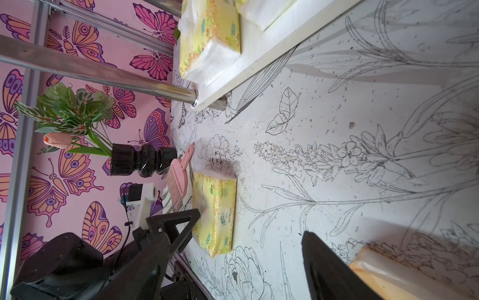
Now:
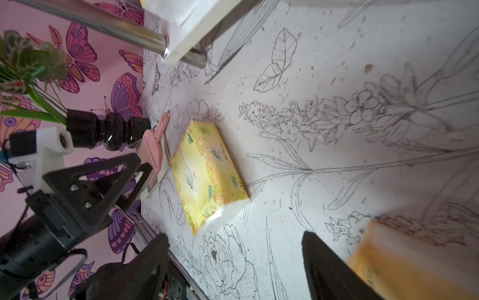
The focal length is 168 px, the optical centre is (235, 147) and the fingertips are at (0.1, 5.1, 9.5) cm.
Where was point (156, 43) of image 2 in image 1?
[187, 96]
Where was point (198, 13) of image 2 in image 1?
[222, 79]
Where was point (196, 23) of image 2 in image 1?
[220, 86]
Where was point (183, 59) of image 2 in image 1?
[208, 106]
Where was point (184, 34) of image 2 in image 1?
[211, 92]
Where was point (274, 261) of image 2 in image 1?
[288, 282]
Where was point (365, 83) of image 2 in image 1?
[350, 136]
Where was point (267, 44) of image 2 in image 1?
[275, 98]
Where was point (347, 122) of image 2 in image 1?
[339, 165]
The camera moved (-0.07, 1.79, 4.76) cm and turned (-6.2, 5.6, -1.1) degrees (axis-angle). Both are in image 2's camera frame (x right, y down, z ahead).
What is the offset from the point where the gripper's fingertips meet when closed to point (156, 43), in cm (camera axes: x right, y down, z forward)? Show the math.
Match in image 1: (187, 96)
Lens distortion: small, but non-square pixels can throw off triangulation
Depth ≈ 23.8 cm
Right of the camera ≈ -11.2 cm
Down from the camera ≈ -13.7 cm
From the fingertips = (right, down, depth) − fingertips = (-11.2, -13.7, 23.8) − (0.1, 5.1, 9.5) = (-11.3, -18.8, 14.3) cm
Between the fingers? no
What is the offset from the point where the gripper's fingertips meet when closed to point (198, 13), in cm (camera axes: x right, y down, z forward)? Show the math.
Match in image 1: (222, 79)
Lens distortion: small
With the camera's turn undone = (222, 79) rotated by (6.2, -5.6, 1.1) degrees = (206, 55)
Parallax in y = 55 − 13 = 42 px
Pixels from centre = 55 − 147 = -92 px
Depth = (focal length × move down − pixels from centre × move ahead) / parallax = (168 × 1.79 − (-92) × 4.76) / 42 = (300.72 − (-437.92)) / 42 = 738.64 / 42 = 17.6 cm
Right of the camera ≈ -3.9 cm
Down from the camera ≈ -13.0 cm
From the fingertips = (right, down, depth) − fingertips = (-3.9, -13.0, 17.6) − (0.1, 5.1, 9.5) = (-4.0, -18.1, 8.1) cm
Between the fingers? no
